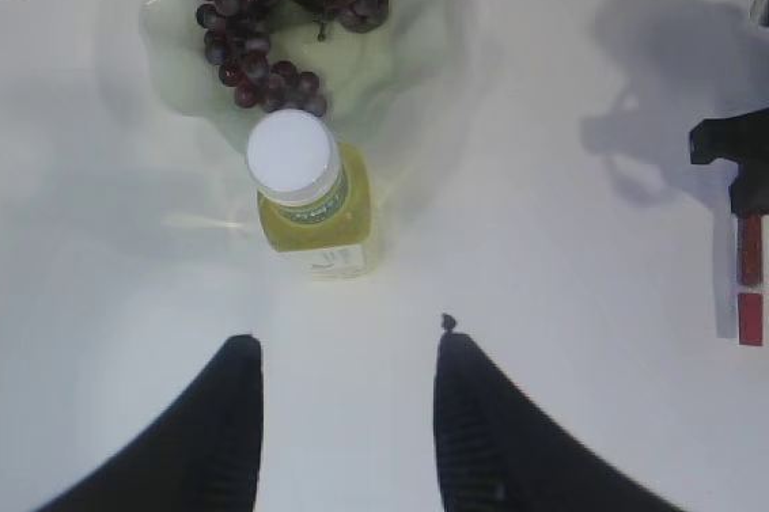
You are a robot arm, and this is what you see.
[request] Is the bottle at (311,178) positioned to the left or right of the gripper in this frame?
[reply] left
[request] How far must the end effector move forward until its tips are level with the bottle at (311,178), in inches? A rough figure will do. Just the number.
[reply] 7
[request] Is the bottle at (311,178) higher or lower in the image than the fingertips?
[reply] higher
